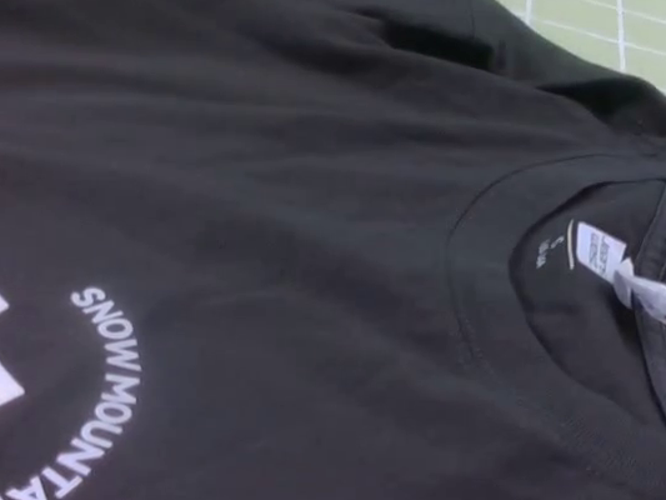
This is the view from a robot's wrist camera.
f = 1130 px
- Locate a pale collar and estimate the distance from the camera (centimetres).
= not in view
- Determine the distance from pixel x=424, y=235 to the collar at pixel x=482, y=313. Report lengths in centimetres.
= 3.6
